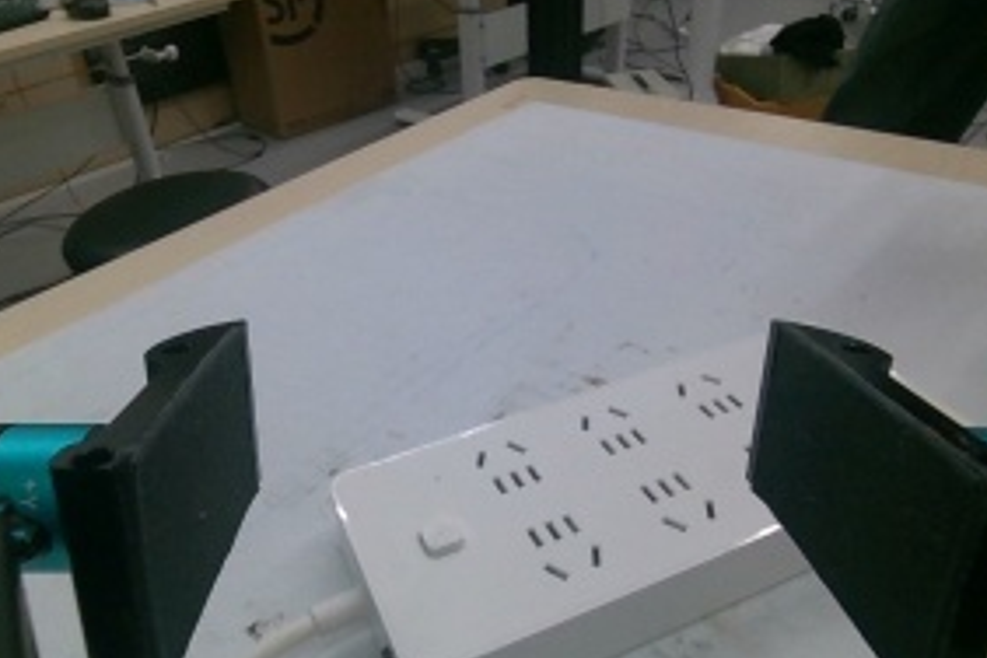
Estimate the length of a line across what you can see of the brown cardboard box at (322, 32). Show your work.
Real span ≈ 58.5 cm
Edge pixels: (225, 46), (388, 24)
Span in pixels = √((388 - 225)² + (46 - 24)²) = 164 px
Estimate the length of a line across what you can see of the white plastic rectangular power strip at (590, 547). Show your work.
Real span ≈ 9.0 cm
Edge pixels: (543, 406), (624, 649)
Span in pixels = √((624 - 543)² + (649 - 406)²) = 256 px
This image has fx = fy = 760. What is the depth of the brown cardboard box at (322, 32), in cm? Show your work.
Depth = focal length · real span / span in pixels = 760 · 58.5 / 164 = 271.1 cm
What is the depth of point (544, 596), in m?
0.221
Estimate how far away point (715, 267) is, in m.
0.419
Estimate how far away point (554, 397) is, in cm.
33.9
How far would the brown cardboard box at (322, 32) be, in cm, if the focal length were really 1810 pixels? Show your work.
Depth = focal length · real span / span in pixels = 1810 · 58.5 / 164 = 645.6 cm
